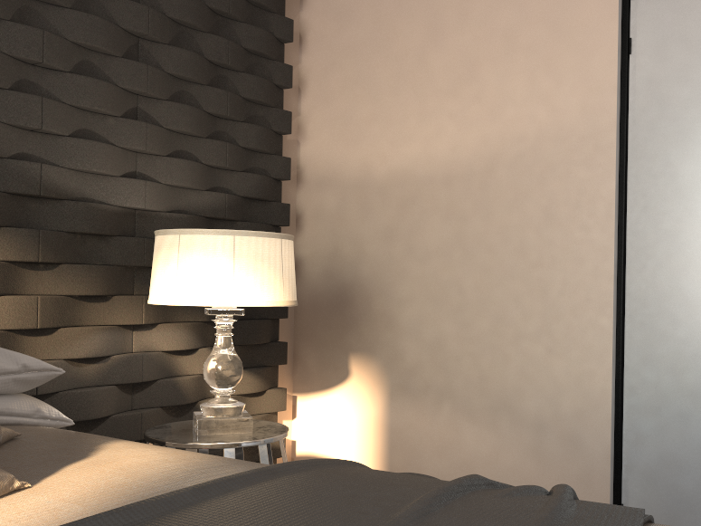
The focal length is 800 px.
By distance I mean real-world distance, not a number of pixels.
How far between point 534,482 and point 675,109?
149cm

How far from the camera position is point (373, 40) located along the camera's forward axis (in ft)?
11.4

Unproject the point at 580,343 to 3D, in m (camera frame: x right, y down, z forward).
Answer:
(0.86, 0.30, 2.91)

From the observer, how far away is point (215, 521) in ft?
3.42

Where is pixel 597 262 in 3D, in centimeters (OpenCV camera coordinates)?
(92, 0, 288)

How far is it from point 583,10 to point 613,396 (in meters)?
1.45

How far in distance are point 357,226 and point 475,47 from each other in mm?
903

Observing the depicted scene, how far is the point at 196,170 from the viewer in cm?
304

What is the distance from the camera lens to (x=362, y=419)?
345 cm

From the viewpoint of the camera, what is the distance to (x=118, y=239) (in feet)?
9.07

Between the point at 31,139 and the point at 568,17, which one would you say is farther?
the point at 568,17

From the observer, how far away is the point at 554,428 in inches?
116

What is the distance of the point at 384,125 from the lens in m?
3.43

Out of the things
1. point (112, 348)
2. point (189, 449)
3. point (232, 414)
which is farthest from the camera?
point (112, 348)

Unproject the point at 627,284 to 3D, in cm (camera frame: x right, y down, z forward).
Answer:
(103, 8, 287)

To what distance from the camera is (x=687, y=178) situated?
2754mm

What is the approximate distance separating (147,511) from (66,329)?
5.41 ft

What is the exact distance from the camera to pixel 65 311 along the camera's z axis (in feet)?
8.53

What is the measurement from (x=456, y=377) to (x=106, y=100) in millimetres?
1643

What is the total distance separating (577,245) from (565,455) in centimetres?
79

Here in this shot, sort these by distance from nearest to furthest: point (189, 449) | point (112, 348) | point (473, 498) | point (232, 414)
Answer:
point (473, 498) → point (189, 449) → point (232, 414) → point (112, 348)

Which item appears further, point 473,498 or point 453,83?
point 453,83

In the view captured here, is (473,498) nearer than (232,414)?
Yes
